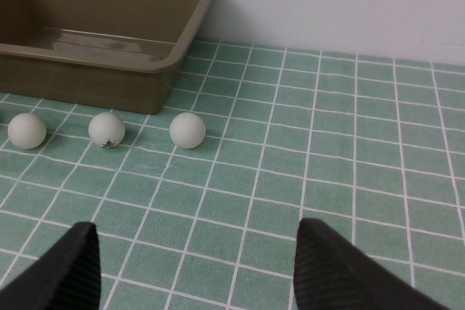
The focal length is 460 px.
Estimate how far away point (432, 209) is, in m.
0.445
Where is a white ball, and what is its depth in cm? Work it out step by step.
Pixel: (186, 126)
Edge pixels: (169, 130), (205, 130)
Apparent size = 205 − 169 = 36 px
Actual size ≈ 3.9 cm
Depth = focal length × actual size ÷ apparent size = 460 × 3.9 ÷ 36 = 49.8 cm
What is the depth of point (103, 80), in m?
0.532
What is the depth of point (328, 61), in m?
0.646
